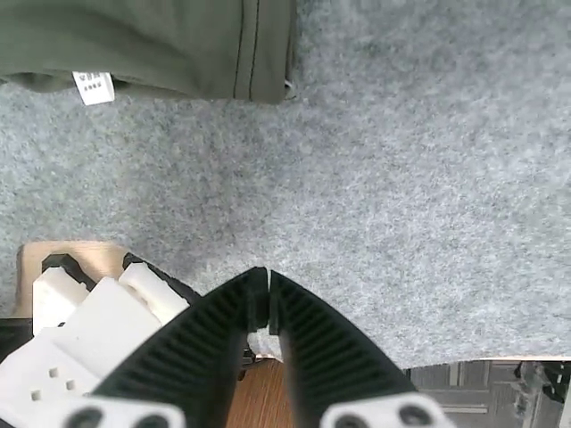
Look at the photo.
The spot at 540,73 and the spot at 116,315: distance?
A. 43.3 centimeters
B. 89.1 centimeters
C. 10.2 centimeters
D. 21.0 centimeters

D

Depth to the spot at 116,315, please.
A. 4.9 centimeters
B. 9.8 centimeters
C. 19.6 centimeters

C

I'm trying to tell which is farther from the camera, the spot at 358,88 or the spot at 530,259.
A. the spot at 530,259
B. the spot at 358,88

A

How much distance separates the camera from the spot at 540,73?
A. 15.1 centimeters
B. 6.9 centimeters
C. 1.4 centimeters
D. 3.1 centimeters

A

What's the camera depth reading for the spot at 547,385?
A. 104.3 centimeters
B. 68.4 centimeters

A

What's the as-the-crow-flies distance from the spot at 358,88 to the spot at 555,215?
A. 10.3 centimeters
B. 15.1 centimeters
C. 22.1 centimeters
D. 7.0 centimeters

A

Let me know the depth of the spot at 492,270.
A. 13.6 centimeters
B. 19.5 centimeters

B

